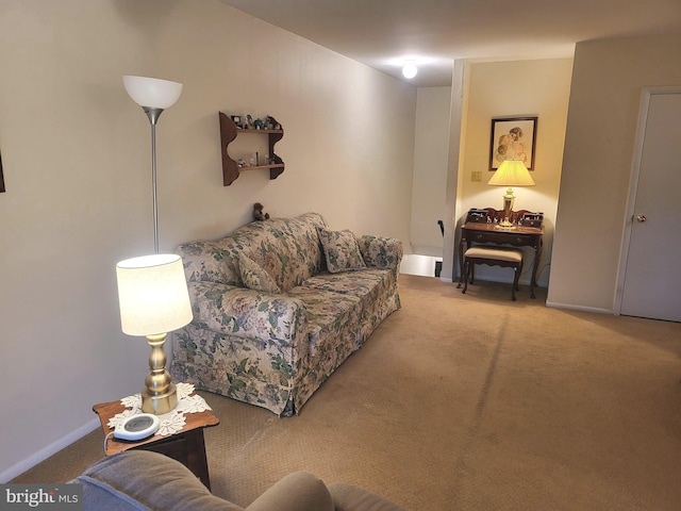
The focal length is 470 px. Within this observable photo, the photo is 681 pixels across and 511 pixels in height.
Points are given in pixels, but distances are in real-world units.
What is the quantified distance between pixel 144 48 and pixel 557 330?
12.1 ft

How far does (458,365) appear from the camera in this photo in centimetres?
329

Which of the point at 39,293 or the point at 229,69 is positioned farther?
the point at 229,69

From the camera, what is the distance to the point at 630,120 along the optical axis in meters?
3.98

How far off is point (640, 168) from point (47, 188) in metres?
4.35

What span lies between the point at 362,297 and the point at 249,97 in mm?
1678

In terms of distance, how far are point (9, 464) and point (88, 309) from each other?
0.75m

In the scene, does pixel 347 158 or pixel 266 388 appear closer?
pixel 266 388

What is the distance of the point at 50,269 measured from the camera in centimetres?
220

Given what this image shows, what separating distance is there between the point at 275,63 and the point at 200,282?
1.90 metres

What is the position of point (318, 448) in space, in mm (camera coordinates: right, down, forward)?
(-110, 976, 2371)

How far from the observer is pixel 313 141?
432cm

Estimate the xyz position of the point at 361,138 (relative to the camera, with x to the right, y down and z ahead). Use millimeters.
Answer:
(233, -1307, 5262)

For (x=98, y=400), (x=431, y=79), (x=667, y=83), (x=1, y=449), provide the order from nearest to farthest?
(x=1, y=449)
(x=98, y=400)
(x=667, y=83)
(x=431, y=79)

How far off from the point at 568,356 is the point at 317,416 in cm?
200

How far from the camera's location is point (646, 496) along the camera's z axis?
6.79 feet

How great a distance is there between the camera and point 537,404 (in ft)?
9.25

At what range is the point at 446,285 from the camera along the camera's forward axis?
528 cm

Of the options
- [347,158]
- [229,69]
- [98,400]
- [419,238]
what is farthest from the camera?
[419,238]

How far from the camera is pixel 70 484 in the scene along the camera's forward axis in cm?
82

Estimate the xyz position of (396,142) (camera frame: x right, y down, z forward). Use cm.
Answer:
(75, -152, 629)

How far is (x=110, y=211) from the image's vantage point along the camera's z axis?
2.45 m

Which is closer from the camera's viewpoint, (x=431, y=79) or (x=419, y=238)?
(x=431, y=79)
